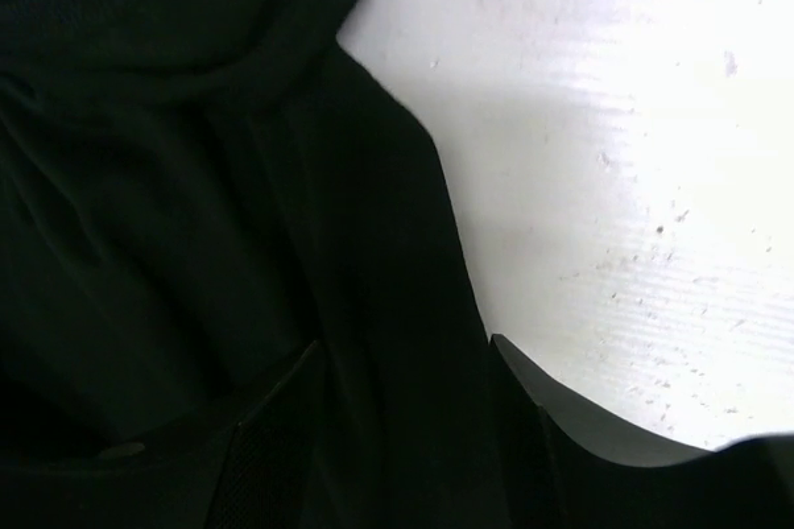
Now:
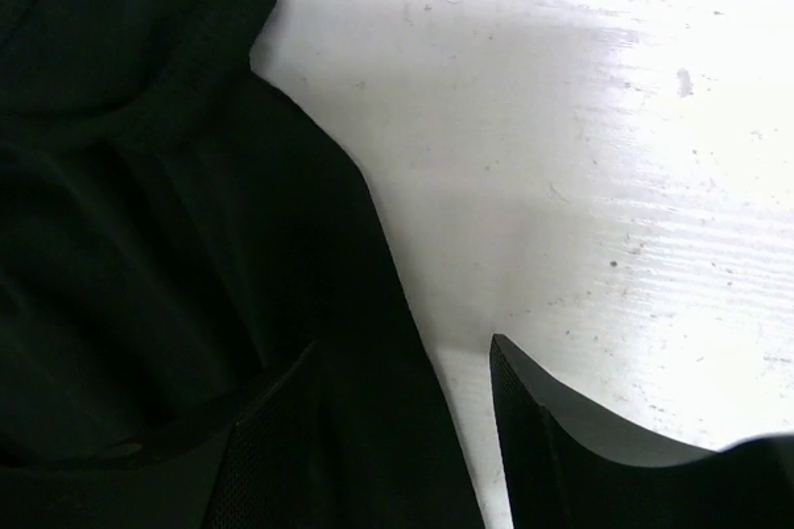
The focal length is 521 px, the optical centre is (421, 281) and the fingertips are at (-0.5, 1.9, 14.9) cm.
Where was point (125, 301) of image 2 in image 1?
[198, 258]
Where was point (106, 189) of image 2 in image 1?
[194, 149]
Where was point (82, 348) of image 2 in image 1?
[152, 303]
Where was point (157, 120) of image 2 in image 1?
[253, 81]
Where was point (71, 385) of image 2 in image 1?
[137, 338]
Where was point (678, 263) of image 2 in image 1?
[719, 230]
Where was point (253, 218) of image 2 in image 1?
[329, 179]
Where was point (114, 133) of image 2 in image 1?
[215, 91]
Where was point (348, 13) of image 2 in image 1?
out of view
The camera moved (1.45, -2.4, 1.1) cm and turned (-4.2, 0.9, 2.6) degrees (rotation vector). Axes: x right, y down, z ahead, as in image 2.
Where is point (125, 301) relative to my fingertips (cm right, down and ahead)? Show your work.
Match in image 1: (198, 258)
Lens distortion: small
Corrected for the turn = (198, 258) rotated by (4.2, -0.9, -2.6) degrees = (185, 230)
Parallax in y = 230 − 301 = -71 px
Pixels from centre = 230 − 281 = -51 px
Depth = (focal length × move down − pixels from centre × move ahead) / parallax = (521 × (-2.4) − (-51) × 1.1) / (-71) = (-1250.4 − (-56.1)) / (-71) = -1194.3 / (-71) = 16.8 cm
Right of the camera ≈ -9.7 cm
Down from the camera ≈ 0.6 cm
Offset = (right, down, depth) − fingertips = (-9.7, 0.6, 16.8) − (-0.5, 1.9, 14.9) = (-9.2, -1.3, 1.9) cm
Between the fingers? no
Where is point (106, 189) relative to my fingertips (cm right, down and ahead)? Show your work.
Match in image 1: (194, 149)
Lens distortion: small
Corrected for the turn = (194, 149) rotated by (4.2, -0.9, -2.6) degrees = (172, 117)
Parallax in y = 117 − 189 = -72 px
Pixels from centre = 117 − 281 = -164 px
Depth = (focal length × move down − pixels from centre × move ahead) / parallax = (521 × (-2.4) − (-164) × 1.1) / (-72) = (-1250.4 − (-180.4)) / (-72) = -1070 / (-72) = 14.9 cm
Right of the camera ≈ -9.2 cm
Down from the camera ≈ -2.7 cm
Offset = (right, down, depth) − fingertips = (-9.2, -2.7, 14.9) − (-0.5, 1.9, 14.9) = (-8.7, -4.6, 0.0) cm
Between the fingers? no
